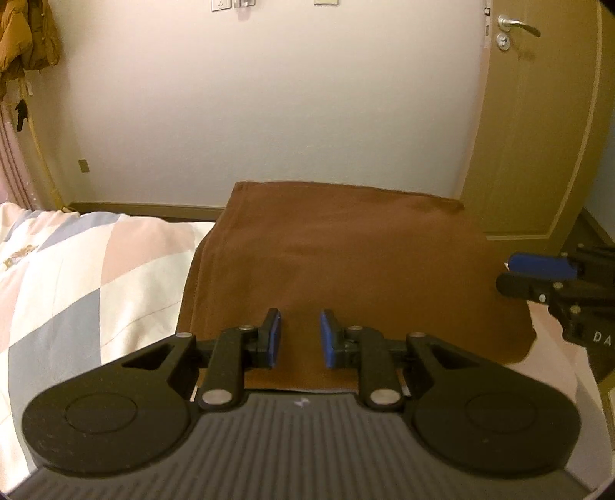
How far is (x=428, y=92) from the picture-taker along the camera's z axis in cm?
91.9

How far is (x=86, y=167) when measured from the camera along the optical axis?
1.354 metres

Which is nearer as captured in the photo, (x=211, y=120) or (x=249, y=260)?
(x=249, y=260)

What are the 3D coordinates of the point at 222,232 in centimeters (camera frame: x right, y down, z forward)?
(-7.1, -1.2, 24.2)

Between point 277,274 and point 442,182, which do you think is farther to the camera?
point 442,182

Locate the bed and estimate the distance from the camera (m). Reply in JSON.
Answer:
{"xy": [77, 277], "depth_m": 0.254}

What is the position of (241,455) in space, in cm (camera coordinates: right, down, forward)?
(-1.2, 3.9, 4.2)

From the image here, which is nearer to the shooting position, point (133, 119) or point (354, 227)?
point (354, 227)

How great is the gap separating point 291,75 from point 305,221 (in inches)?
37.81

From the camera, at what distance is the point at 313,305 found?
18.6 cm

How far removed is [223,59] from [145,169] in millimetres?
740

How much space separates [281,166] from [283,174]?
37mm

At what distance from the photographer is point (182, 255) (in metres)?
0.330

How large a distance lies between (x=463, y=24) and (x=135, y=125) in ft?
5.044

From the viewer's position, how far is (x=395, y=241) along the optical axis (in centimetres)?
22.5

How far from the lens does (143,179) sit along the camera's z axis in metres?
1.378

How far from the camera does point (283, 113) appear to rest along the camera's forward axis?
3.526 feet

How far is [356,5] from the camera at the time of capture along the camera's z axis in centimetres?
75.0
